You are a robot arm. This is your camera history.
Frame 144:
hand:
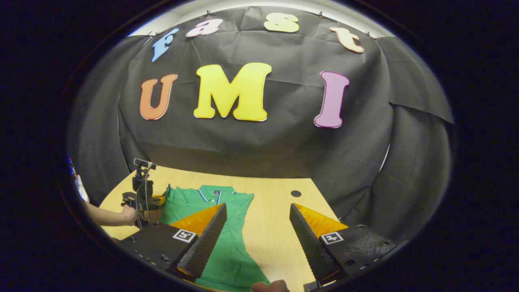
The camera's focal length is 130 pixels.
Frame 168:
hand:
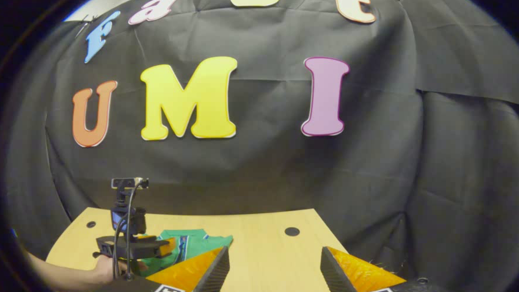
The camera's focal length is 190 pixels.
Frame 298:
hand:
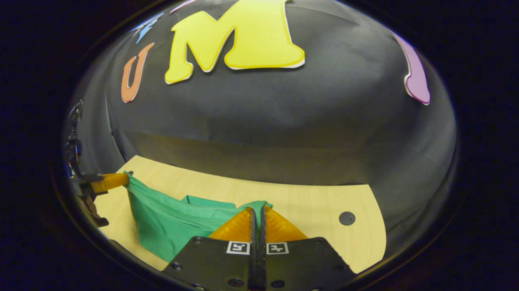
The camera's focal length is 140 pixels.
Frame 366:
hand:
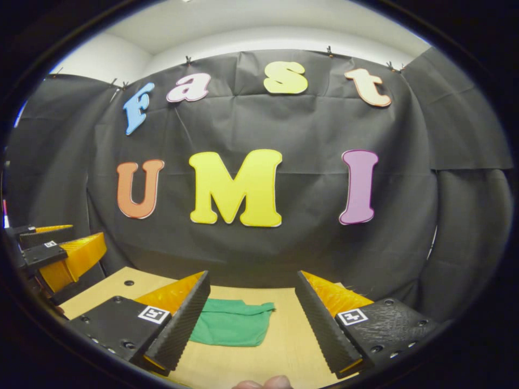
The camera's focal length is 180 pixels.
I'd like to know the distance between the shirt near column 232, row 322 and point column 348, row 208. 599 mm
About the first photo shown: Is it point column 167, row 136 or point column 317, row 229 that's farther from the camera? Point column 167, row 136
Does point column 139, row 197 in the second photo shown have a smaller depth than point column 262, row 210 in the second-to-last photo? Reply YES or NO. NO
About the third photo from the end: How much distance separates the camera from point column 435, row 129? 461 mm
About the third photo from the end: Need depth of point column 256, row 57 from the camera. 574 mm
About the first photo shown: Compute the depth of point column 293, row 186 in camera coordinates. 627 mm
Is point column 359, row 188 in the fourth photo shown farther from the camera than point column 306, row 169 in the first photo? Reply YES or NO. NO
